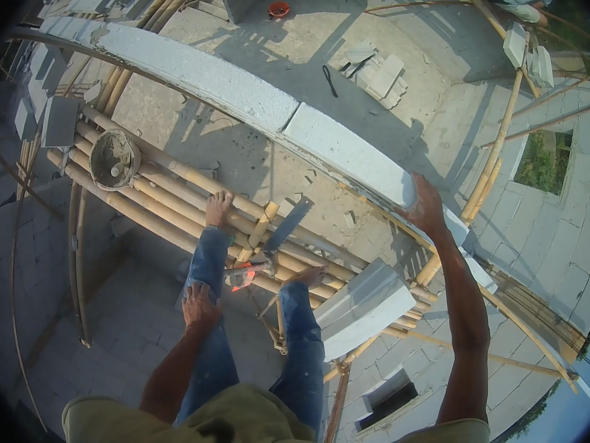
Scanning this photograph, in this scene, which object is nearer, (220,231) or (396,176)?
(396,176)

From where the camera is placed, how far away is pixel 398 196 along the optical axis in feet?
1.550

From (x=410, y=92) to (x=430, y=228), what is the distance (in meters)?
3.019

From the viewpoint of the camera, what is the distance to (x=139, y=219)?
854 mm

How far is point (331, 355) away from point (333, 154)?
1043 mm

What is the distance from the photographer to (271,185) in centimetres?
264.8

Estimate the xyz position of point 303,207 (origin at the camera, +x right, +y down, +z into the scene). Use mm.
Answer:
(39, -60, 980)

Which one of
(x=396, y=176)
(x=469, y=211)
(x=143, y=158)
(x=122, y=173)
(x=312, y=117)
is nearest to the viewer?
(x=312, y=117)

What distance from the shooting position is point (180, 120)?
220.3 cm

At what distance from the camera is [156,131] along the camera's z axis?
221.6 cm

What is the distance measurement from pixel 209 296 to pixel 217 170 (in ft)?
7.030

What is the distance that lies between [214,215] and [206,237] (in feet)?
0.364

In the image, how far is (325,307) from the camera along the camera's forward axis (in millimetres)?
1130

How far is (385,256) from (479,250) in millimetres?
1063

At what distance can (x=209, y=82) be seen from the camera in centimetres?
36.2

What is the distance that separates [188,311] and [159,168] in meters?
0.636

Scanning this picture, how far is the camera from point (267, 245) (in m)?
1.006

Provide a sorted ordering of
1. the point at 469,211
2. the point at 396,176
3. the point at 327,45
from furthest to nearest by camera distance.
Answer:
the point at 327,45
the point at 469,211
the point at 396,176

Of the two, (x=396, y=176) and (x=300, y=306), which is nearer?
(x=396, y=176)

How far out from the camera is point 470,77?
2002 millimetres

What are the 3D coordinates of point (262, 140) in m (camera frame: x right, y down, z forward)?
(-0.375, -0.933, 2.486)

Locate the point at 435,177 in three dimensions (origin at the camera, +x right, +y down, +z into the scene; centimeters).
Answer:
(153.7, -48.1, 211.6)

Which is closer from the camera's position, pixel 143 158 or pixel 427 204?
pixel 427 204
